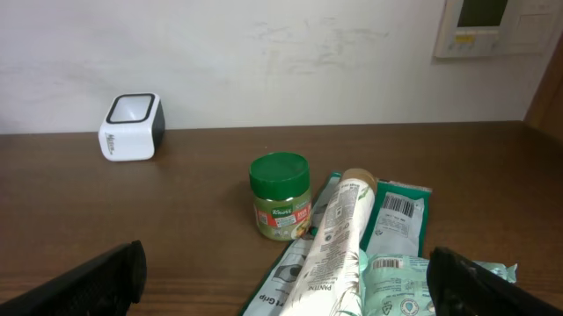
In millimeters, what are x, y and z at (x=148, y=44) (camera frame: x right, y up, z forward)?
(-248, 215, 539)

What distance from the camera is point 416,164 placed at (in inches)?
18.41

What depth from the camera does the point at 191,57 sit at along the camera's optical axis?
553 mm

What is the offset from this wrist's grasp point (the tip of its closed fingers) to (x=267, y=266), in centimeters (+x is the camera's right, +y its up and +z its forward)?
(-1.1, -7.9, 20.1)

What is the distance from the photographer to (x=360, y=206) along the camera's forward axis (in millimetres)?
291

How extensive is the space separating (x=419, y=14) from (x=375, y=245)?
0.444 meters

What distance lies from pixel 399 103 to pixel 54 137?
72.0 cm

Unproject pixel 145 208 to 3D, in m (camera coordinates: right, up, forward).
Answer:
(-0.177, -0.068, 0.378)

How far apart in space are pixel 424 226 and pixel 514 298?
0.303m

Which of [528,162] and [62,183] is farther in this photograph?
[528,162]

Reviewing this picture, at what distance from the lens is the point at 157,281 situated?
0.926ft

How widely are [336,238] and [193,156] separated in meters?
0.315

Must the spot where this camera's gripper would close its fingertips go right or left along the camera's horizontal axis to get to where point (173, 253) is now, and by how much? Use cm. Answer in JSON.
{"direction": "left", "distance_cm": 11.6}

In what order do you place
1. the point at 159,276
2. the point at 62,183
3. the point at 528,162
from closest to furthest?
the point at 159,276 → the point at 62,183 → the point at 528,162

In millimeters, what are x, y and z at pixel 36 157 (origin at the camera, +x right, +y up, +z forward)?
(-430, -1, 501)

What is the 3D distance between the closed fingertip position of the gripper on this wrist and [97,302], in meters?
0.052

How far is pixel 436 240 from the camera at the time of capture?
1.067ft

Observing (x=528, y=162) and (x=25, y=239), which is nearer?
(x=25, y=239)

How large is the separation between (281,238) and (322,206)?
0.075 meters

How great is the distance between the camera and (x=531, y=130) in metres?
0.582

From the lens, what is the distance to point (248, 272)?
0.290 metres

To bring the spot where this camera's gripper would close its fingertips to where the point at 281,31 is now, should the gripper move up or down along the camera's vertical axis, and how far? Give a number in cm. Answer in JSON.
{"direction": "up", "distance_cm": 27.1}

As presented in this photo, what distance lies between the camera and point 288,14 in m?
0.518

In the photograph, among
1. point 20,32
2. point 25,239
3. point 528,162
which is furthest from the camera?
point 20,32

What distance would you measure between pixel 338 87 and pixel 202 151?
301mm

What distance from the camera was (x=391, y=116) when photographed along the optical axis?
0.621 m

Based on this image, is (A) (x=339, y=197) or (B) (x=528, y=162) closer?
(A) (x=339, y=197)
